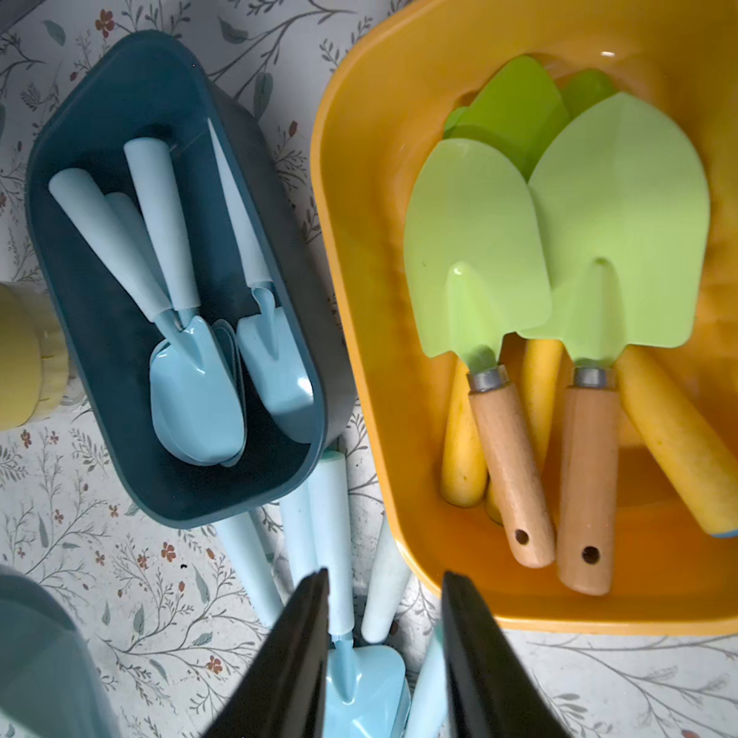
Gripper needs to go left or right to reach the green shovels @ [616, 224]? Tell me briefly.

Right, I think.

Looking at the wrist camera feed, what's the up/down separation between the green shovels @ [616, 224] and the gripper's pointing line? Tell me briefly.

That's 0.059 meters up, gripper frame.

How would you describe where the yellow box @ [361, 267] is, relative to the fingers, on all three gripper axes? Tell me briefly.

0.016 meters to the left, 0.037 meters up and 0.135 meters forward in the gripper frame.

How far is it, along the gripper's heading, from the fingertips to the green shovels @ [616, 224]? Tell me briefly.

Approx. 0.115 meters.

